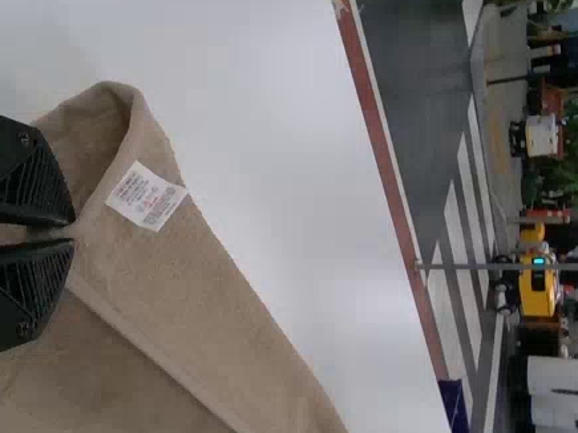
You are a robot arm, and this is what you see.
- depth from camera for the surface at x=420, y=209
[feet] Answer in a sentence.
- In camera coordinates, the surface at x=420, y=209 has a depth of 13.4 feet.
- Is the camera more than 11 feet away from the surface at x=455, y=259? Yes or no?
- yes
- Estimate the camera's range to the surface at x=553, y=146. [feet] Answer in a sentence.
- The distance from the camera to the surface at x=553, y=146 is 28.7 feet.
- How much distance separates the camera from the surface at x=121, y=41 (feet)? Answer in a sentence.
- Relative to the camera, the surface at x=121, y=41 sits at a depth of 1.0 feet.
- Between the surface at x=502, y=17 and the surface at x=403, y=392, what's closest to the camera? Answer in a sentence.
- Of the surface at x=403, y=392 and the surface at x=502, y=17, the one nearer the lens is the surface at x=403, y=392.
